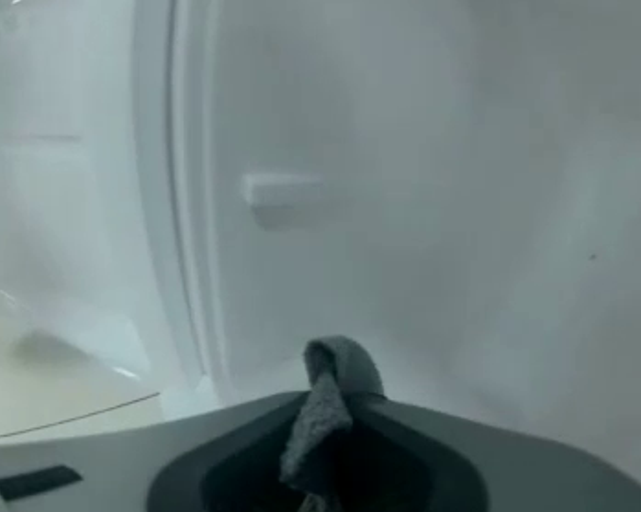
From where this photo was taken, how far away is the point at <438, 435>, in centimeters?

About 6.7 cm

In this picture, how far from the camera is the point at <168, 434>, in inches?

About 2.6 in

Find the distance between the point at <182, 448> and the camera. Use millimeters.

About 60 mm

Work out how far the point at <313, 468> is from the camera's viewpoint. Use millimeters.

About 81 mm

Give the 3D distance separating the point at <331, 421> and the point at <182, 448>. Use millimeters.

About 48 mm

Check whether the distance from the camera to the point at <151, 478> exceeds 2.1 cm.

Yes

